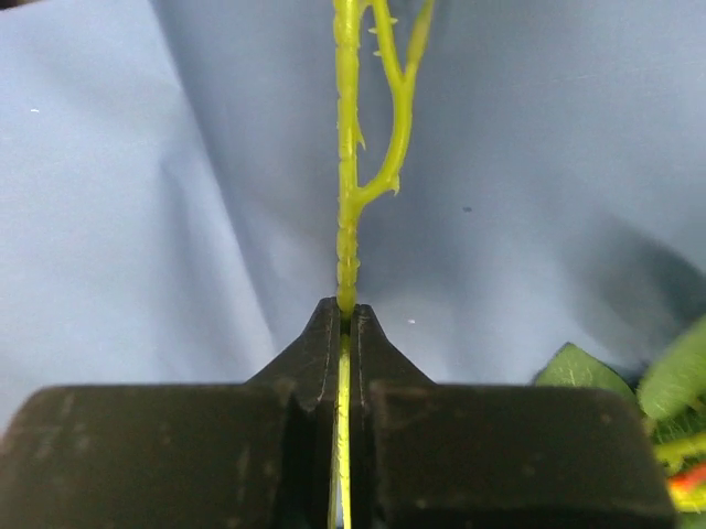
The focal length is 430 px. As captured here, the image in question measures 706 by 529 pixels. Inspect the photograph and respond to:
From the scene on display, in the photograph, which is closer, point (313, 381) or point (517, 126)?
point (313, 381)

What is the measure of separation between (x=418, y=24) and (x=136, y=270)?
146 mm

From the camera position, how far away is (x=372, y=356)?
0.095 metres

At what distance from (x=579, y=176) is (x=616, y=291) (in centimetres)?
3.6

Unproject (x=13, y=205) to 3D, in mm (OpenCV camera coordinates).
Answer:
(-125, -22, 157)

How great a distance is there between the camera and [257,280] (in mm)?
172

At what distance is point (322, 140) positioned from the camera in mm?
133

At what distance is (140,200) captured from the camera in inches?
6.37

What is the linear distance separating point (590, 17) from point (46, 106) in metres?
0.159

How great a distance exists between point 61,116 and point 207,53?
0.054 meters

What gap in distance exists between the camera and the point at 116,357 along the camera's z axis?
219 millimetres

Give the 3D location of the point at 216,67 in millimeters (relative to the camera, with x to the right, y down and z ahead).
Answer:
(-43, -62, 135)

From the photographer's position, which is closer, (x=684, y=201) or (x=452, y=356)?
(x=684, y=201)

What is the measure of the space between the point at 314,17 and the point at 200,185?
0.073 metres

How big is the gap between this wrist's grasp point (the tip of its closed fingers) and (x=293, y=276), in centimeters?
2.9

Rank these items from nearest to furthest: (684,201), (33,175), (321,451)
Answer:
(321,451)
(684,201)
(33,175)

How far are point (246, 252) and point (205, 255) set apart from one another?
1.9 centimetres

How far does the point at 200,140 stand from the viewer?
149mm

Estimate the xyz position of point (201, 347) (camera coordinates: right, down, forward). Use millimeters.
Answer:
(-73, 40, 206)

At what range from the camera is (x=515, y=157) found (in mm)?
116

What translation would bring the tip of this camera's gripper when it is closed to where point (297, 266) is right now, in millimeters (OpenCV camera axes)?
(-19, -17, 12)

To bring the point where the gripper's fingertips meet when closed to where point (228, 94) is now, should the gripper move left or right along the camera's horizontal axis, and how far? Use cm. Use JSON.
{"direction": "left", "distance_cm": 3.7}

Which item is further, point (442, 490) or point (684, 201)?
point (684, 201)

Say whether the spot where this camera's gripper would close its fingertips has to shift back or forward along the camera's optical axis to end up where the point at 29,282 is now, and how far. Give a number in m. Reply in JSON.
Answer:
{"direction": "forward", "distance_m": 0.031}

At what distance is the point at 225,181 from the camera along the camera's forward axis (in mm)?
155

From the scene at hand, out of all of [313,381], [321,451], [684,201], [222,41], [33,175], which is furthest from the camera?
[33,175]

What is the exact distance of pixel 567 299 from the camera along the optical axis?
0.424 ft
